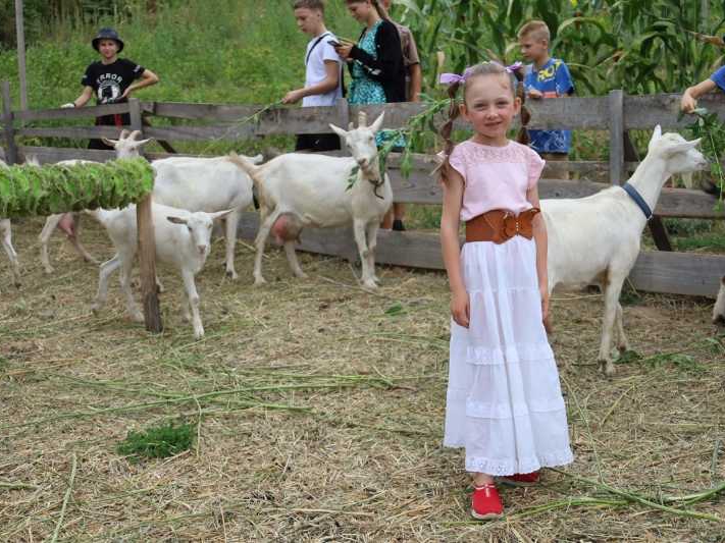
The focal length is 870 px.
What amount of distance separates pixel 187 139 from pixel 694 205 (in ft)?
19.0

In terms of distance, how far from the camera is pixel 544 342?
356 cm

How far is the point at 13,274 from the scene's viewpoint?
8.19m

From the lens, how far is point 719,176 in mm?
5704

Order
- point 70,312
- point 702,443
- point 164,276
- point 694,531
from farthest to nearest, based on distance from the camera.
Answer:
point 164,276 → point 70,312 → point 702,443 → point 694,531

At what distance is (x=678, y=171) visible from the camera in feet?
18.2

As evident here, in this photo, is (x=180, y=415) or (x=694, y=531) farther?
(x=180, y=415)

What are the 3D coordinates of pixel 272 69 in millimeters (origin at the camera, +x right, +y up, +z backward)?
(-1558, 3506, -15104)

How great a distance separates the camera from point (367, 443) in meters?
4.33

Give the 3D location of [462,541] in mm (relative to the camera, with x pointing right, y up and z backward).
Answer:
(383, -1036, -3330)

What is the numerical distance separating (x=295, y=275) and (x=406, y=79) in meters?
2.15

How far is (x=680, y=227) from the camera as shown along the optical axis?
8.57 m

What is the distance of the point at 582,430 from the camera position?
14.3ft

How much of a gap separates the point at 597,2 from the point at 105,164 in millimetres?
4665

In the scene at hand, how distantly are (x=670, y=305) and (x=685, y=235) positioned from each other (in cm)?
215

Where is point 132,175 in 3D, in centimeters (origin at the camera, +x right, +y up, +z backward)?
(-160, 67, -606)

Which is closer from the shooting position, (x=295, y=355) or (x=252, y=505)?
(x=252, y=505)

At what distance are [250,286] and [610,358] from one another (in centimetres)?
374

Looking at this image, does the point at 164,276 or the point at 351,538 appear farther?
the point at 164,276

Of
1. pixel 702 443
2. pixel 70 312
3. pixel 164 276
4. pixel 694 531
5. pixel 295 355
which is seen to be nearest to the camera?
pixel 694 531

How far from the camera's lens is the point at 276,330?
21.2 ft

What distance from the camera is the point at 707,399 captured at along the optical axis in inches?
186

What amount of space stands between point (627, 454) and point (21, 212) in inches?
150
